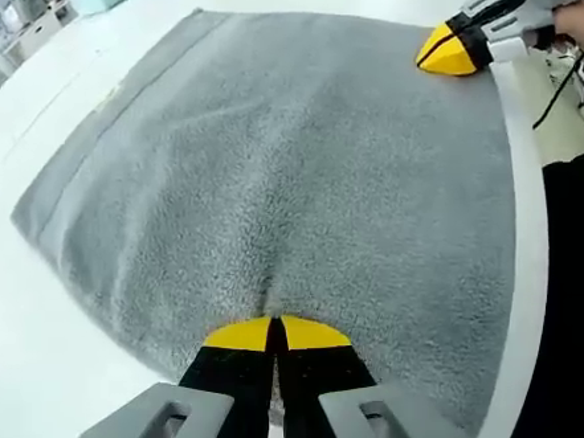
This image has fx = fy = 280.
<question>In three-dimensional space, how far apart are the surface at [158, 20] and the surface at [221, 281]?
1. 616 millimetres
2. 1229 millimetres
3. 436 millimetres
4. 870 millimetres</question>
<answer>3</answer>
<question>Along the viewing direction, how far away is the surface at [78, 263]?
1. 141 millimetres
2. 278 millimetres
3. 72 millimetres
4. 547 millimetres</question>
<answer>1</answer>
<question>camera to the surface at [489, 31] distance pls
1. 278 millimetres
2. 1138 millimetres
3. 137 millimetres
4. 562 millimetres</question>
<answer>3</answer>
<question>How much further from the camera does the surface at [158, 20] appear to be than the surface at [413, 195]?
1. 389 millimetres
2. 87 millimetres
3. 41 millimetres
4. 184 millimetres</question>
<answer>4</answer>
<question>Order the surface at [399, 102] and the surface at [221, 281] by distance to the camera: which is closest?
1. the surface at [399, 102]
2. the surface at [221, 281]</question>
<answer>2</answer>
